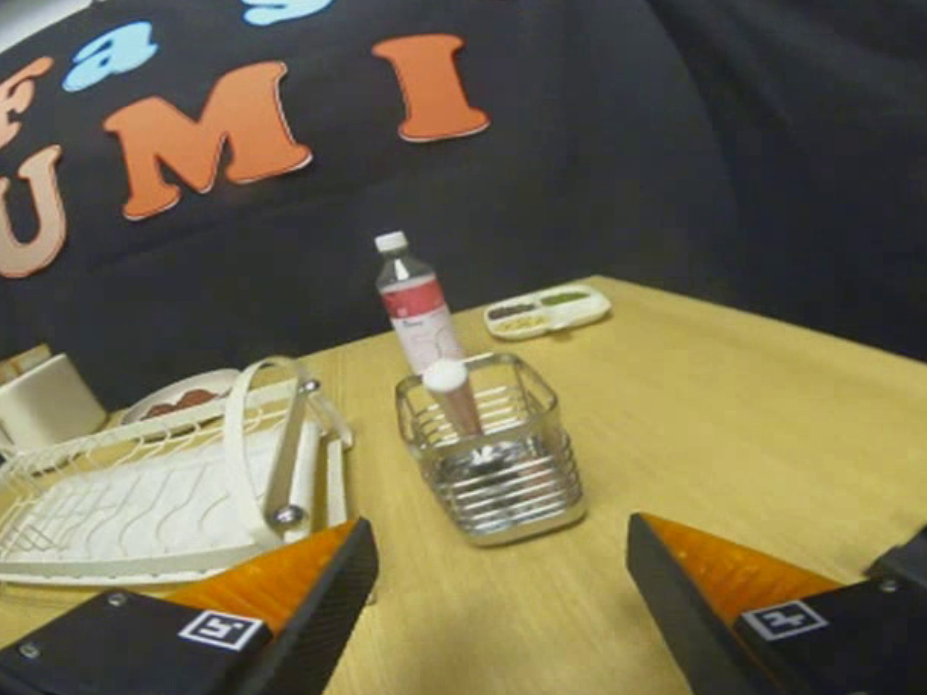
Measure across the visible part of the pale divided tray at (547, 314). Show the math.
Physical size: about 15.6 cm
Edge pixels: (486, 326), (607, 298)
Size in pixels = sqrt((607 - 486)^2 + (326 - 298)^2) = 124 px
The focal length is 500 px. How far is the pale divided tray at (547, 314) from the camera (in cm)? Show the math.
Distance = focal length * physical size / size in pixels = 500 * 15.6 / 124 = 62.9 cm
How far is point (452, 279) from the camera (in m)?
0.812
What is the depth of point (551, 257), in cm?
83.3
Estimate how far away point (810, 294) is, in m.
0.761
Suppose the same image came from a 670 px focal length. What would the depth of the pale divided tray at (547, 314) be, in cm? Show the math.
Distance = focal length * physical size / size in pixels = 670 * 15.6 / 124 = 84.3 cm
